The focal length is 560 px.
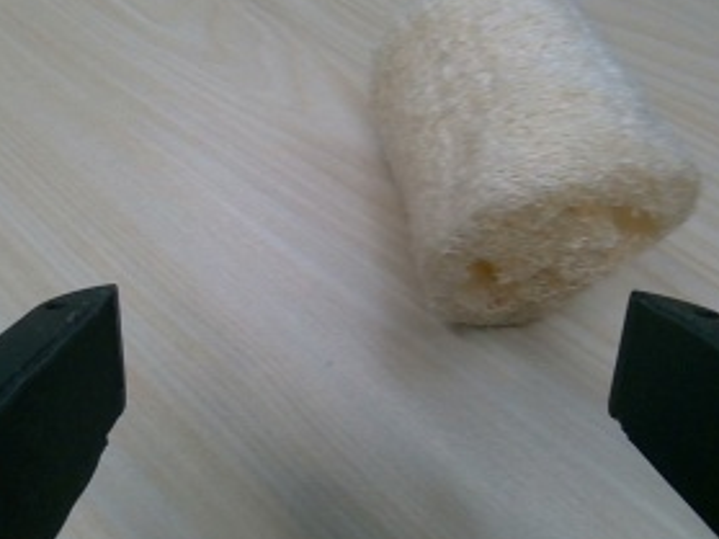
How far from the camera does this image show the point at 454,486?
0.451 ft

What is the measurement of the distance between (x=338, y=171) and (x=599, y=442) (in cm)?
10.7

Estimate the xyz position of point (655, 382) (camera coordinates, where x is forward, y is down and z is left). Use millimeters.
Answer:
(85, 17, -43)

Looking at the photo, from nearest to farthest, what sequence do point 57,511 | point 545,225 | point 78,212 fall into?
1. point 57,511
2. point 545,225
3. point 78,212

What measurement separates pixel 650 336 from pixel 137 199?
14.2 cm

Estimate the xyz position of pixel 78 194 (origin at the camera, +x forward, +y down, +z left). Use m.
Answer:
(0.167, -0.023, 0.088)

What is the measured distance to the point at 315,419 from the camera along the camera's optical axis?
0.464ft

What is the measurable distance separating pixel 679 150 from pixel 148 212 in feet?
0.454

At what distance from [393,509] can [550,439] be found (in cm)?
4.4

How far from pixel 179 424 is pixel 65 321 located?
0.071 m

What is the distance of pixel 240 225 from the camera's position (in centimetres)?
16.8

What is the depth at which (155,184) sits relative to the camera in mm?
172

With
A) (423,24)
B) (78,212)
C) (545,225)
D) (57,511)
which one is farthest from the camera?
(78,212)

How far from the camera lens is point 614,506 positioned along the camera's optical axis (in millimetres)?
139

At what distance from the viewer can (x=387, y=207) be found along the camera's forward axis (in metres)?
0.177

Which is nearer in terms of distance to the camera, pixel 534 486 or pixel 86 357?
pixel 86 357

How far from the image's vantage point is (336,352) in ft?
0.496

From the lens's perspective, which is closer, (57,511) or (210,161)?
(57,511)

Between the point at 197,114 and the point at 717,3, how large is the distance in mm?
226

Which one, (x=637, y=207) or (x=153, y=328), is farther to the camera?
(x=153, y=328)

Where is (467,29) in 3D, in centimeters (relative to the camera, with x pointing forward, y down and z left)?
(13.4, -5.6, -2.5)

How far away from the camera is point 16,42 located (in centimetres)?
19.8

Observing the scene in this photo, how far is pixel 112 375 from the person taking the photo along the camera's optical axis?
0.084 meters
